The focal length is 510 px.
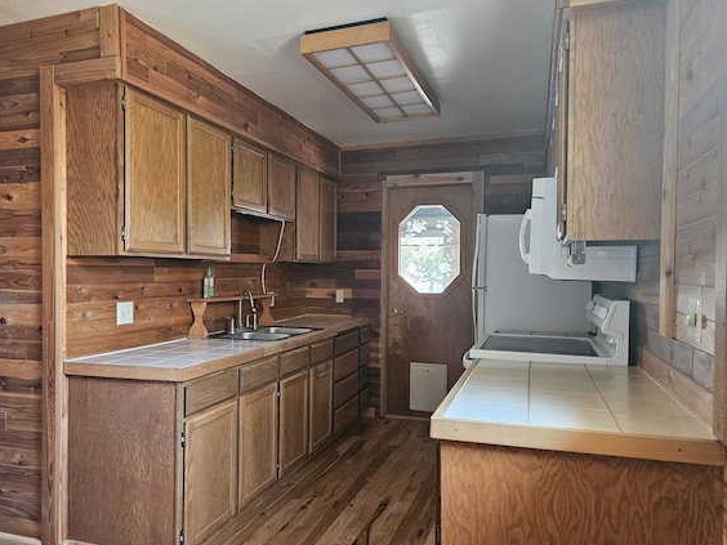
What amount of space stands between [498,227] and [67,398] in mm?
2781

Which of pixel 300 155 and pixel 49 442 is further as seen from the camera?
pixel 300 155

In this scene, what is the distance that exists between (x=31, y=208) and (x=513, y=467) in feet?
7.47

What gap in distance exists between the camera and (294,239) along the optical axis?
3907 millimetres

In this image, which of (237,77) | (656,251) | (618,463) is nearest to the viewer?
(618,463)

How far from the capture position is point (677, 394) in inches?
61.7

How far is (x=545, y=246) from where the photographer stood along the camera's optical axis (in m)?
2.33

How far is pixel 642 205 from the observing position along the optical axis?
5.41 feet

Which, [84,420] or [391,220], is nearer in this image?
[84,420]

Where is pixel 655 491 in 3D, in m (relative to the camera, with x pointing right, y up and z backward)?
(0.71, -0.53, -1.25)

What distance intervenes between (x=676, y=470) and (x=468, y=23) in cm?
198

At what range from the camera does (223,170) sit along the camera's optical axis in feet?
9.63

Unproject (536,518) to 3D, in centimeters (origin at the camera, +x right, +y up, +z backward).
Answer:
(44, -62, -131)

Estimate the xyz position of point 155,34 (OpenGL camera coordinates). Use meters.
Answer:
(-0.97, 1.11, -2.38)

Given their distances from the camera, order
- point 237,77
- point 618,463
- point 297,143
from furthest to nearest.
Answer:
point 297,143, point 237,77, point 618,463

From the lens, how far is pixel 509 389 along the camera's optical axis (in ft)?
5.65

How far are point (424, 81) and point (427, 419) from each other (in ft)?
8.94

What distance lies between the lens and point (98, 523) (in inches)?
87.0

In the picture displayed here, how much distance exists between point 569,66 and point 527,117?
83.2 inches

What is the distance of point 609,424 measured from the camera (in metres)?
1.32

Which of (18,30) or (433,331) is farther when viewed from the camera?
(433,331)

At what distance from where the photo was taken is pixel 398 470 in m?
3.34

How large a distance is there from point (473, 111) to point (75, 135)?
2.51 metres
